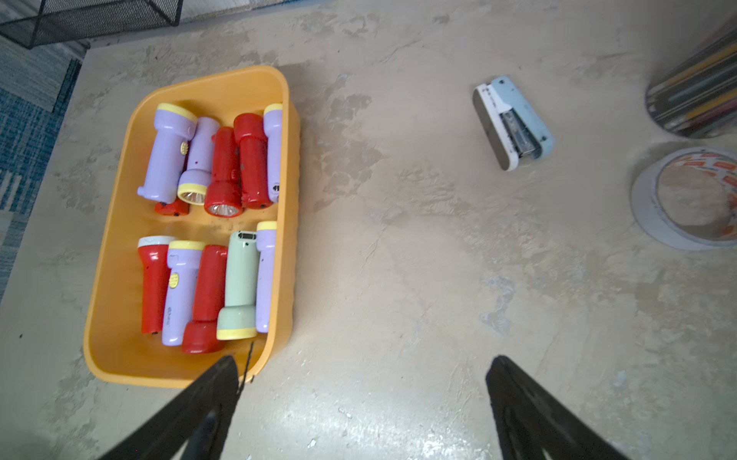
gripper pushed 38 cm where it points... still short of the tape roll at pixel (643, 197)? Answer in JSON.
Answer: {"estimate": false}
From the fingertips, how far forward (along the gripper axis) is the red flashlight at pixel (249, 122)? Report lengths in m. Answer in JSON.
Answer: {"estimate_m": 0.314}
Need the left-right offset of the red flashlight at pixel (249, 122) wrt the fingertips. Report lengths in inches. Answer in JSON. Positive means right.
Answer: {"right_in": -6.3}
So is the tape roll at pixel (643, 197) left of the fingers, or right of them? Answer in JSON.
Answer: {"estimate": "right"}
